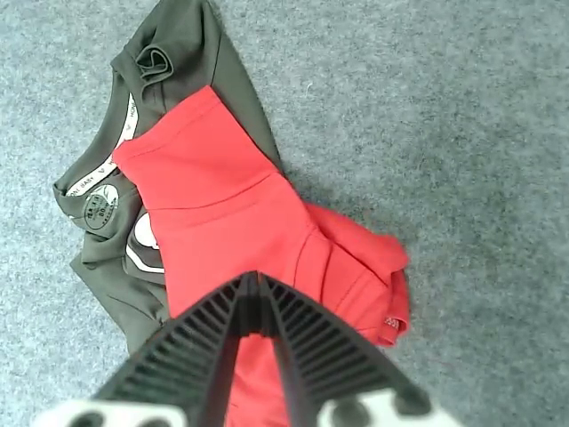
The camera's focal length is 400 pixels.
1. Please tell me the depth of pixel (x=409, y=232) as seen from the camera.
Approximately 29.1 centimetres.
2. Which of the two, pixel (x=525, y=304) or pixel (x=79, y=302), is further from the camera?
Pixel (x=79, y=302), by depth.
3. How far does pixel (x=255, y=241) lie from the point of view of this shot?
25.3 centimetres.
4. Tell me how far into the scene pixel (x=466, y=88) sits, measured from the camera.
It's about 29.8 centimetres away.
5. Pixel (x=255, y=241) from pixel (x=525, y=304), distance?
19.0 centimetres
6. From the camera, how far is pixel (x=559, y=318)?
Looks like 27.2 centimetres.
